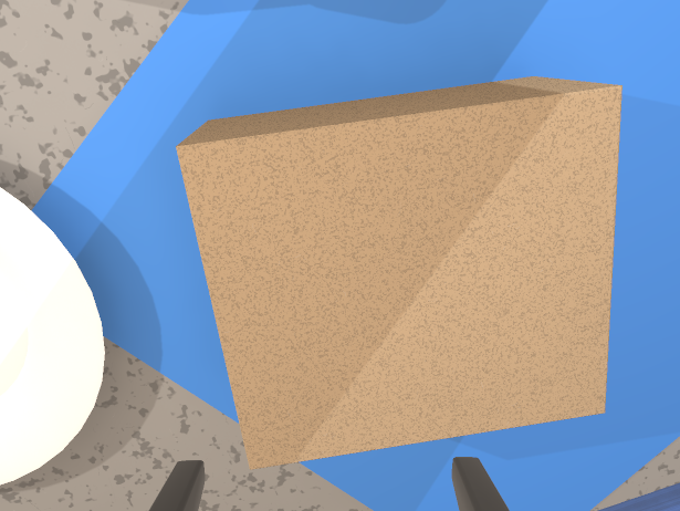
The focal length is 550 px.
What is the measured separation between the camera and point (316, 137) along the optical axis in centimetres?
18.2

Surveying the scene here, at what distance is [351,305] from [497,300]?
0.183 ft

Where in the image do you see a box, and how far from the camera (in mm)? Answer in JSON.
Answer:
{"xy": [410, 262], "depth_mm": 200}

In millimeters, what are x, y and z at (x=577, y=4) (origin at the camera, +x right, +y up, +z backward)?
(106, 112, -245)

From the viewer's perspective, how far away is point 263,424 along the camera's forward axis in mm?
219

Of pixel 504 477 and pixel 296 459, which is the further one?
pixel 504 477

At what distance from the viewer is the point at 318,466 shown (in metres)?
0.322

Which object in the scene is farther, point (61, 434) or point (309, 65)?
point (61, 434)

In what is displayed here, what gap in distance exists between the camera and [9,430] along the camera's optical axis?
11.23 inches

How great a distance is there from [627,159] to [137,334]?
26.2cm

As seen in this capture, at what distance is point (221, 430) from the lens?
310 millimetres

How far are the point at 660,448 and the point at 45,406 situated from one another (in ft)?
1.162

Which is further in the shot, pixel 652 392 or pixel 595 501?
pixel 595 501

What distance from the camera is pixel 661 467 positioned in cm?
34.5

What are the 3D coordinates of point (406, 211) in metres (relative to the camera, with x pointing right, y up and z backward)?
(0.023, 0.015, -0.193)

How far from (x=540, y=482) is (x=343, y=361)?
8.00 inches

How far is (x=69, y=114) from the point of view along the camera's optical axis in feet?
0.805

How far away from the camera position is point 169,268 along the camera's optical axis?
0.273m
